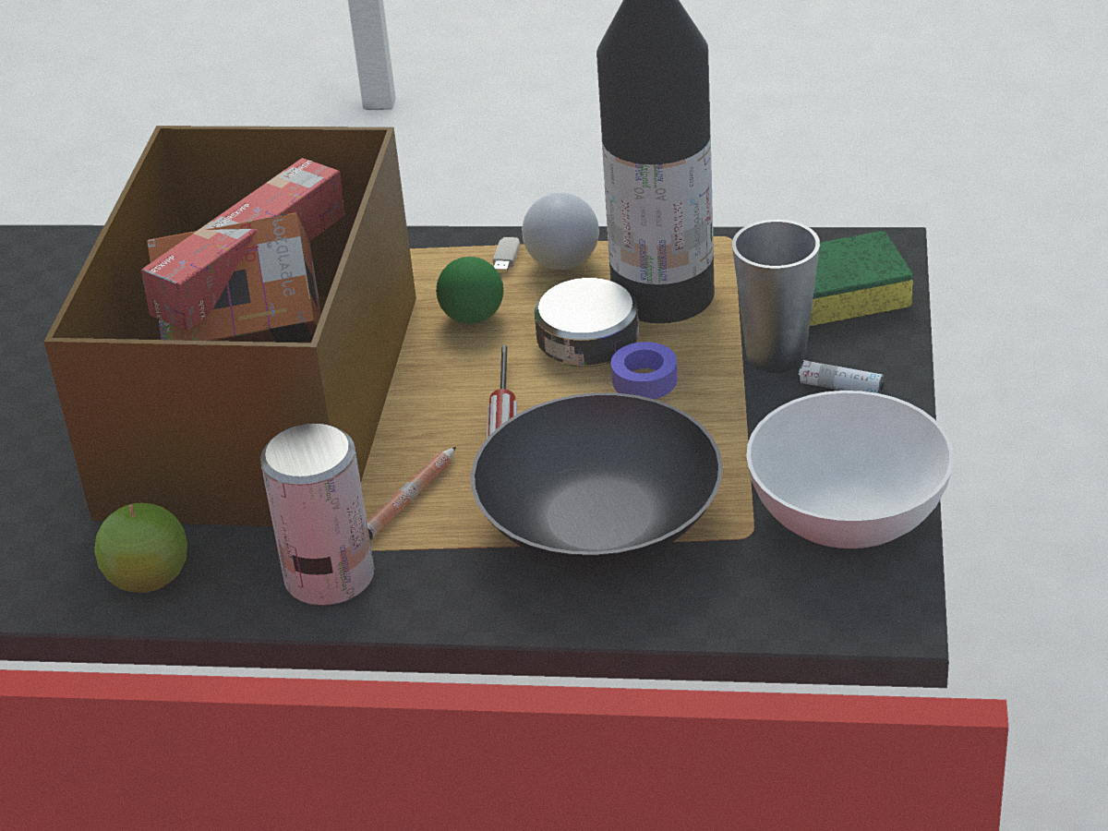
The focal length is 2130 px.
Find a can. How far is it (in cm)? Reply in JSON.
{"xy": [318, 513], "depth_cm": 147.9}
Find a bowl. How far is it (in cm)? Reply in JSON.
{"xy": [849, 466], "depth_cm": 160.8}
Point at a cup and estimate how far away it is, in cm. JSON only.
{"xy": [776, 291], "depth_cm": 166.1}
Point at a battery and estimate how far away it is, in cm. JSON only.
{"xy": [839, 378], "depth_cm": 168.4}
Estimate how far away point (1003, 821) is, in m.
2.11
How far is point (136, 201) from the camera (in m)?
1.70
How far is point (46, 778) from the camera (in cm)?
121.1
